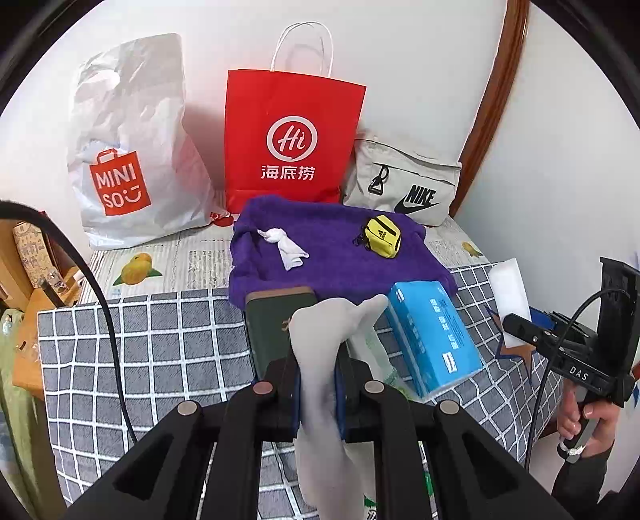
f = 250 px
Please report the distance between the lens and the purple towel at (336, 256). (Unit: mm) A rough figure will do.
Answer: 412
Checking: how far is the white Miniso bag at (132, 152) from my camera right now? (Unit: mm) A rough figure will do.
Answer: 214
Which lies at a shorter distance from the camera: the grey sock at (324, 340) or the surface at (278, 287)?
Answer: grey sock at (324, 340)
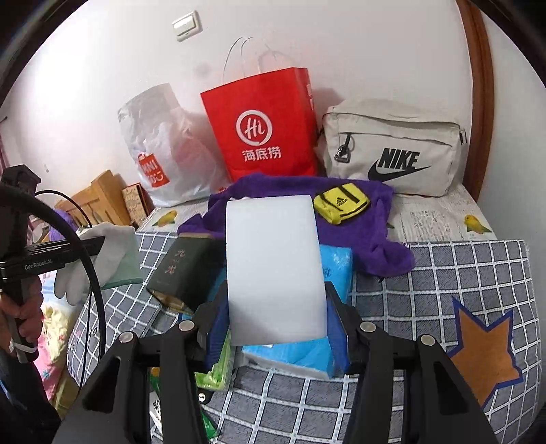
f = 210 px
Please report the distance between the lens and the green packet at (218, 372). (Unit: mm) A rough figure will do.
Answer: 188
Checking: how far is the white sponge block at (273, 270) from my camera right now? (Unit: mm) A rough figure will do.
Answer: 97
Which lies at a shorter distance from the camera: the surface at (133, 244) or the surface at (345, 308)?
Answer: surface at (345, 308)
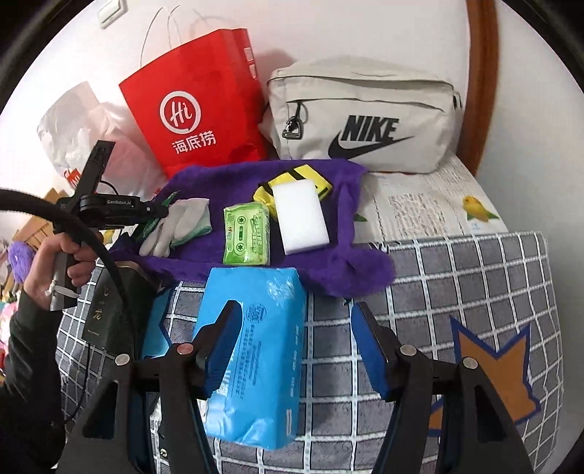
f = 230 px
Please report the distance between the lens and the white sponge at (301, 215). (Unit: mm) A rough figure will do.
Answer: 245
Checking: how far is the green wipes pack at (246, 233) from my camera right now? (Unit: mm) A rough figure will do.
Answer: 248
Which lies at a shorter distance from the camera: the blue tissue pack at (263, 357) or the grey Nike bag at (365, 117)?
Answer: blue tissue pack
